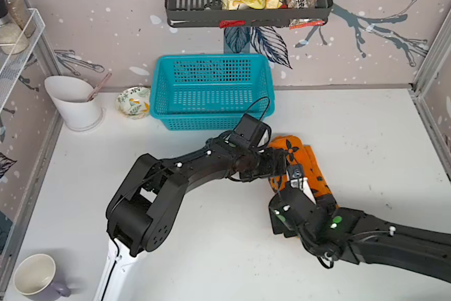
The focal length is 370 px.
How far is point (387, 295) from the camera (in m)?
0.833
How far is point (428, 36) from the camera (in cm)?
116.4
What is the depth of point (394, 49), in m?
1.202
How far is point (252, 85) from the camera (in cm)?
123.5
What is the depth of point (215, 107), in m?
1.197
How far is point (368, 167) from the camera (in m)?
1.048
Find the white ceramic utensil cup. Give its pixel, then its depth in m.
(75, 99), 1.108 m
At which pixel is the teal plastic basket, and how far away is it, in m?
(188, 92), 1.235 m
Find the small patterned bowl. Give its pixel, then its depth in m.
(134, 103), 1.187 m
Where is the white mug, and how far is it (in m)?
(33, 280), 0.819 m
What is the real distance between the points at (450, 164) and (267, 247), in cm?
62.8
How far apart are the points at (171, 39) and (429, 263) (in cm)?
89.8
